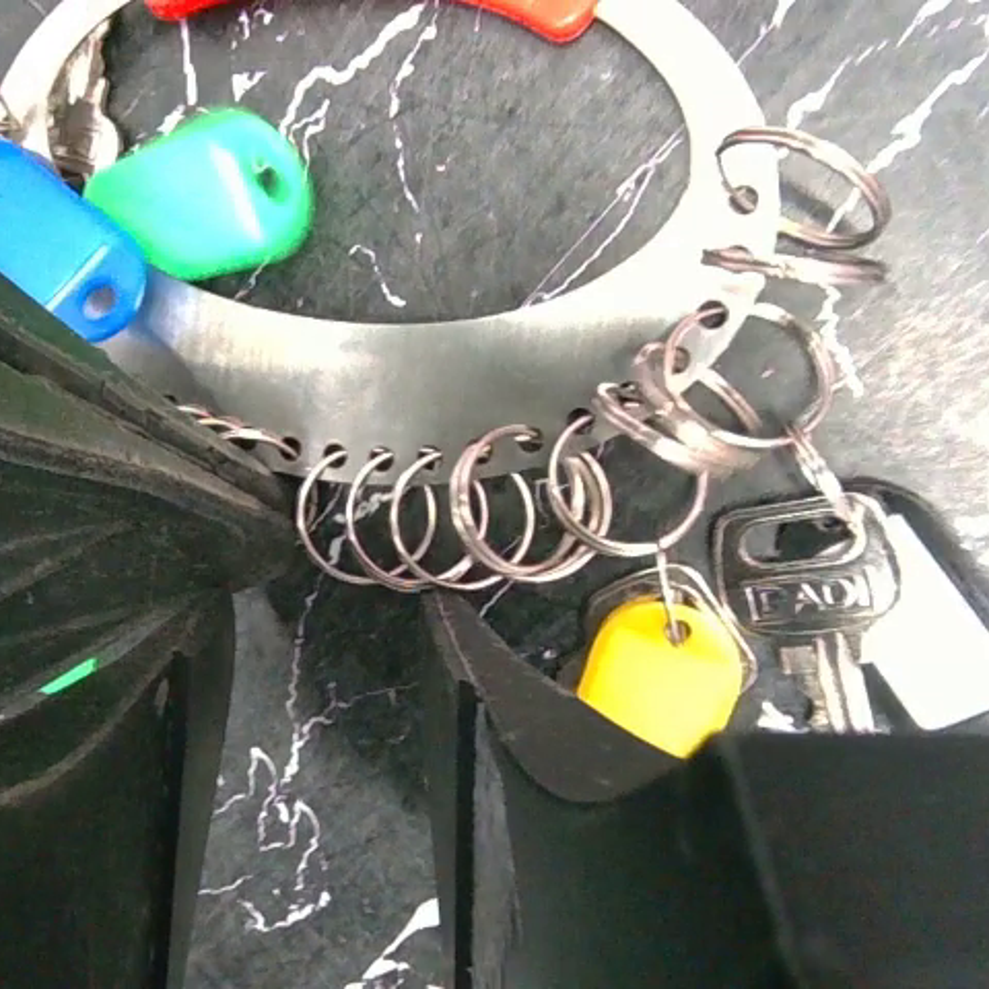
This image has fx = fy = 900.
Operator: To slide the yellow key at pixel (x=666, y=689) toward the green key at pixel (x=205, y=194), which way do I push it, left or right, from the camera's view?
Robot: left
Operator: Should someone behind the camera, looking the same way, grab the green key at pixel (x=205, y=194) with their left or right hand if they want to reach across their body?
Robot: right
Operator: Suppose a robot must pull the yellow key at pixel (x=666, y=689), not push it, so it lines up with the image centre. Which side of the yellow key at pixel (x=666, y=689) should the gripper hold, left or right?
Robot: left
